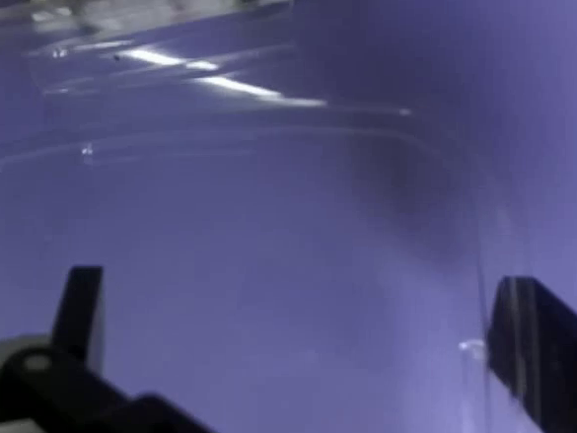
Q1. Say which is nearer to the lens: the point at x=178, y=383 or the point at x=567, y=208.
A1. The point at x=567, y=208 is nearer the lens.

Q2. In this photo, does the point at x=318, y=245 lie less than 29 cm from the point the shot was taken from? Reply YES or NO.
A2. YES

Q3. How far from the point at x=178, y=383 is the point at x=438, y=217?
A3. approx 9.2 cm

Q4. How far does the camera sit from the point at x=438, y=217?
A4. Somewhere near 20.1 cm.

Q5. please estimate depth for the point at x=291, y=76
A5. The depth is 22.2 cm.

Q6. Could you check if the point at x=550, y=167 is closer to the camera than 10 cm? Reply YES or NO.
A6. NO

